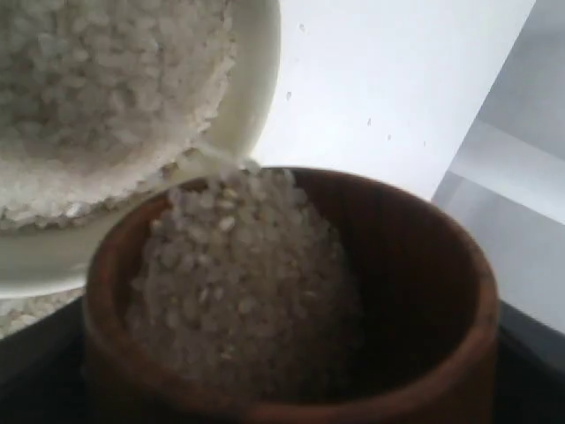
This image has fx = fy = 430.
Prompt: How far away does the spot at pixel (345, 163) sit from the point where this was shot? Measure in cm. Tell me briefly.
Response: Around 32.0 cm.

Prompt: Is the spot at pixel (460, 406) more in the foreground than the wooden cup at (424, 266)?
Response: yes

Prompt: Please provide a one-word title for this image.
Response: Rice

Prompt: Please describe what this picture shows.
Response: A round brown cup partly filled with pale, rice-like grains is seen close up, beside a whitish dish holding more of the same grains on a white surface.

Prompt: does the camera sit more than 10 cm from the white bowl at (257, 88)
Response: yes

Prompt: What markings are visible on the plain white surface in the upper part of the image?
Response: A few small, dark specks are scattered across it.

